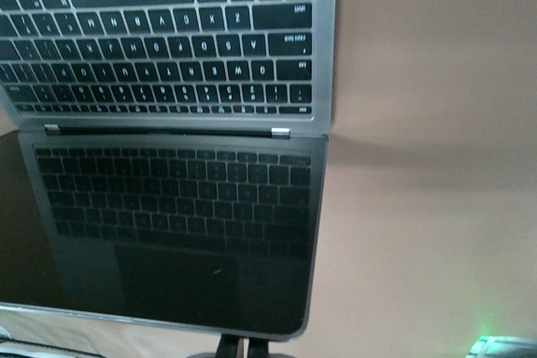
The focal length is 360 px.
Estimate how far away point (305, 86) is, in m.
0.275
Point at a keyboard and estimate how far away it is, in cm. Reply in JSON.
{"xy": [164, 48], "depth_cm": 27.1}
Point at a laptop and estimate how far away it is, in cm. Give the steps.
Pixel: (169, 104)
Edges: (24, 161), (325, 161)
Span in the image = 325 - 24 = 301 px
Actual span: about 23.7 cm
Depth = focal length * actual span / span in the image = 360 * 23.7 / 301 = 28.3 cm
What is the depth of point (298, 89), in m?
0.278
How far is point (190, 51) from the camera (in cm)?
27.0
